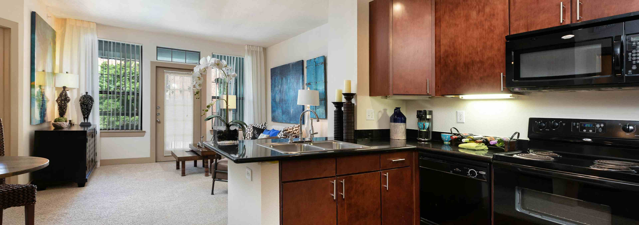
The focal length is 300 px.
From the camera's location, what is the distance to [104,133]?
17.7 feet

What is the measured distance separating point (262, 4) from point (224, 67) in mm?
2262

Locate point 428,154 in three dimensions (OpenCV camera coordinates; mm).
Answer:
(793, 303, 2195)

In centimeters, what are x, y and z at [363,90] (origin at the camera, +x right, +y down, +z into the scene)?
(41, -20, 279)

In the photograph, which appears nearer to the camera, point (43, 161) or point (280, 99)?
point (43, 161)

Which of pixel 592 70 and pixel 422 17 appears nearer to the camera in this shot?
pixel 592 70

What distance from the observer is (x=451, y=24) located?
2.36 meters

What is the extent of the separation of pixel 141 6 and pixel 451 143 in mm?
4458

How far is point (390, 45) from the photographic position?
101 inches

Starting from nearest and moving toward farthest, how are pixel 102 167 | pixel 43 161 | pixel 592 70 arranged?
pixel 592 70, pixel 43 161, pixel 102 167

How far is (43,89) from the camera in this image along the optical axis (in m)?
4.07

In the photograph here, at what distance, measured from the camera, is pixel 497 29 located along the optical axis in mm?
2064

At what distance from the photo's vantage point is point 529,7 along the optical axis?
1916 millimetres

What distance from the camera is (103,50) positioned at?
538cm

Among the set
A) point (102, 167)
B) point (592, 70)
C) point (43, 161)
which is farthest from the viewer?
point (102, 167)

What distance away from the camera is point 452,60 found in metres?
2.35

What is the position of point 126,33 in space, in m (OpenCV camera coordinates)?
(-3.54, -1.44, 5.50)

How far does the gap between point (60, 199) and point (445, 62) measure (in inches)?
170

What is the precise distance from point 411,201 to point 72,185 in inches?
175

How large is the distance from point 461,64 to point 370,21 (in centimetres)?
92

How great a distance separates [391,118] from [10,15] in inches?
169

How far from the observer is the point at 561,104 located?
6.57 ft

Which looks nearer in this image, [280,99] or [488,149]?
[488,149]
